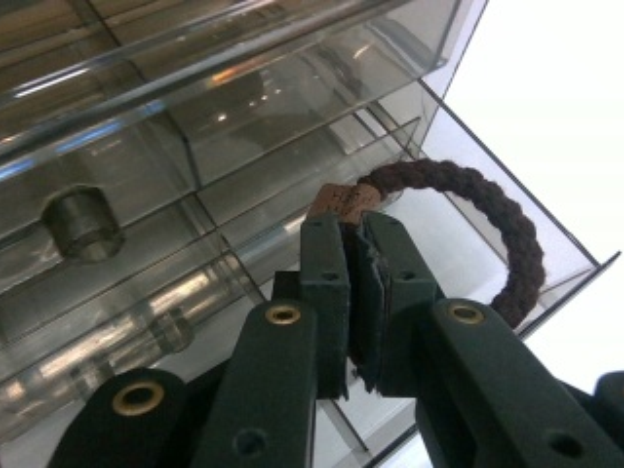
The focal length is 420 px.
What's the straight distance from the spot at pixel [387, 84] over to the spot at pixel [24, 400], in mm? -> Looks like 152 millimetres.
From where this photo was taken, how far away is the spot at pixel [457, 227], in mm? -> It's 181 millimetres away.
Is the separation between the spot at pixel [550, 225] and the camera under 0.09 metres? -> No
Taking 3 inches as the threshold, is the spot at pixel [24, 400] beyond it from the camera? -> Yes
